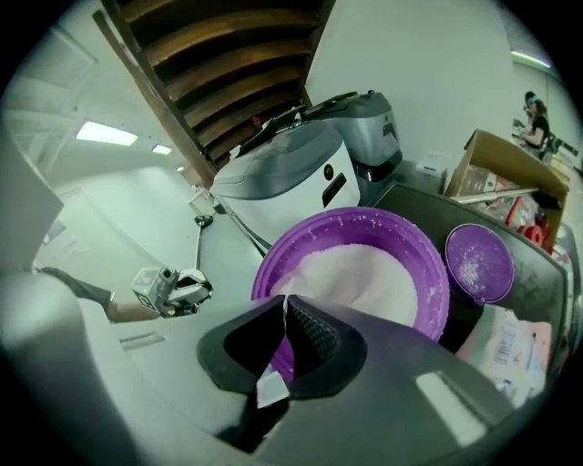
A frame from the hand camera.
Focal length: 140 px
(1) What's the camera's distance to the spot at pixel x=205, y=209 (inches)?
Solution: About 152.4 inches.
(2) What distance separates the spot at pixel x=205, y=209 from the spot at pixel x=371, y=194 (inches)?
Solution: About 173.1 inches.
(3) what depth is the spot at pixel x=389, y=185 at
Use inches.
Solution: About 14.3 inches.
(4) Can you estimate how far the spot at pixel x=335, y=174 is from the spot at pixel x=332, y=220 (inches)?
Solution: About 13.9 inches.
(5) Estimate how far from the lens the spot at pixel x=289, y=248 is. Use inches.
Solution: About 6.5 inches.
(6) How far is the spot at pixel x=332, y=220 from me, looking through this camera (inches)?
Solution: About 6.4 inches.
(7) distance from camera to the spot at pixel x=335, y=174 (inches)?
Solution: About 17.6 inches.
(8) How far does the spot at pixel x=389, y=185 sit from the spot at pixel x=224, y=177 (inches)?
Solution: About 21.8 inches.
